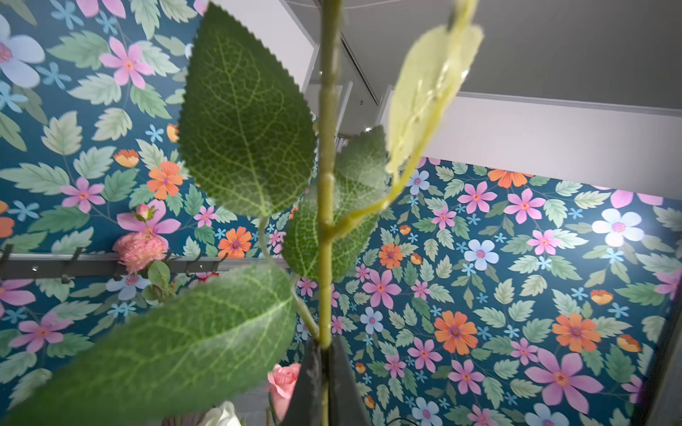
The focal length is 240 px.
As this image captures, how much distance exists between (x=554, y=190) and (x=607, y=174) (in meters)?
0.137

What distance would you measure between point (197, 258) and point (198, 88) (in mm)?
696

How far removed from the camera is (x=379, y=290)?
0.887m

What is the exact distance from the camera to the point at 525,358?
65.6 centimetres

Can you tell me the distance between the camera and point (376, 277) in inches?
35.40

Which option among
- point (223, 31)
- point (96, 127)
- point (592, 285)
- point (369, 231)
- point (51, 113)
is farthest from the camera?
point (592, 285)

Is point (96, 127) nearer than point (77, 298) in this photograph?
Yes

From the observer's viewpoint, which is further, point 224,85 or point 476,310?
point 476,310

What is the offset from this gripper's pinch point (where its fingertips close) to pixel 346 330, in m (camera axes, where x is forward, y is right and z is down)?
(0.843, 0.068, 0.378)

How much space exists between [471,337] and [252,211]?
869mm

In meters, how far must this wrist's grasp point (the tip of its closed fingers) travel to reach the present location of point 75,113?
0.575

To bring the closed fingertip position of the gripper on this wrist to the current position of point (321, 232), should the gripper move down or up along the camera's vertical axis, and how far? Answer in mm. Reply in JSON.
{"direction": "up", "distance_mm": 45}

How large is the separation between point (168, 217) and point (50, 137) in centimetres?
23.7

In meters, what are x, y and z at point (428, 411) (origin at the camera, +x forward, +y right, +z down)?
(0.759, 0.317, 0.593)

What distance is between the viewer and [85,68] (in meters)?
0.401

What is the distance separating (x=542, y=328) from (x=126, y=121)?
109.9cm

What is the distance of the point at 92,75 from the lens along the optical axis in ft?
1.345

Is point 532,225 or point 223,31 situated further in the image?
point 532,225

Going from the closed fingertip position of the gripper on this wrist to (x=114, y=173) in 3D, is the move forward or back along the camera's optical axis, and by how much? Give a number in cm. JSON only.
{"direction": "forward", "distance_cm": 37.7}

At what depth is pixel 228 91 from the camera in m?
0.070

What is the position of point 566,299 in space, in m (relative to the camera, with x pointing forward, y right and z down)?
(0.629, 0.629, 0.210)

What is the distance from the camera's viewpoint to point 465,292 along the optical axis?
0.745 metres

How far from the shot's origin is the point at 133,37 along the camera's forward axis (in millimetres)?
441

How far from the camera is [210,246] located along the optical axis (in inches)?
27.40

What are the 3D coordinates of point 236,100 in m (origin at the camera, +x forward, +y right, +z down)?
(0.071, -0.028, -0.032)

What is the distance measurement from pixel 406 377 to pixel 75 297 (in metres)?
0.916

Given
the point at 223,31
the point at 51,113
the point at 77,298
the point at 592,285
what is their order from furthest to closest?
the point at 592,285, the point at 77,298, the point at 51,113, the point at 223,31
